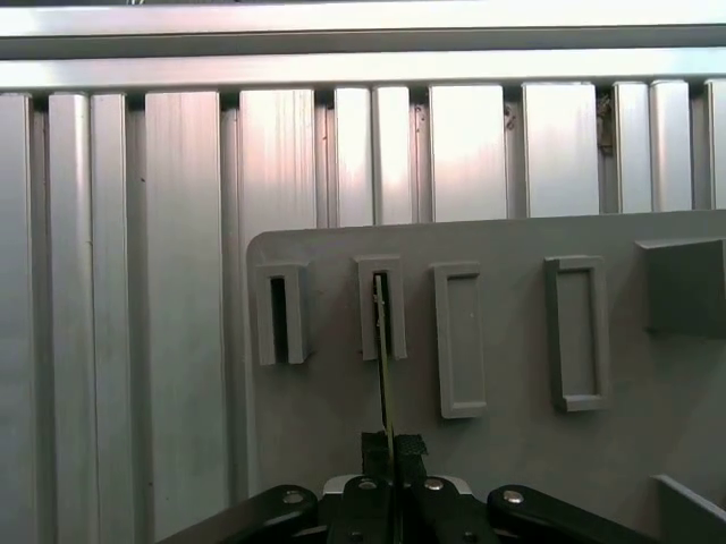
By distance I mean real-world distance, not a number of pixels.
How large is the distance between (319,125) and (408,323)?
9.2 centimetres

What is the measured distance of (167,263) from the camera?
186 millimetres

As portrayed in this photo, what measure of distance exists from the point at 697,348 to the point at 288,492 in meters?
0.173

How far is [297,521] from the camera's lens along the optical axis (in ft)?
0.313

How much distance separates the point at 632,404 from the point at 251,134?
19.1 centimetres

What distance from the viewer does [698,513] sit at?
0.520ft

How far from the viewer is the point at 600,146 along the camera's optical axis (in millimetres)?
192

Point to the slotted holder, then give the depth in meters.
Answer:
(511, 329), 0.179 meters

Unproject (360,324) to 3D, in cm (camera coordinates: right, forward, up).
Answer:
(0.0, 17.7, -1.8)

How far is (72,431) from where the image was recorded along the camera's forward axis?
0.185 meters

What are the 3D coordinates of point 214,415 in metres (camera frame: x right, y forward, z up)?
(-0.060, 0.185, -0.057)

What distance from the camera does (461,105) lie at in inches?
7.39

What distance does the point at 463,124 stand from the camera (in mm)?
188

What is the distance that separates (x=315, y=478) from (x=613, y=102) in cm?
20.0

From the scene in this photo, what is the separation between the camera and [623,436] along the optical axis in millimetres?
180
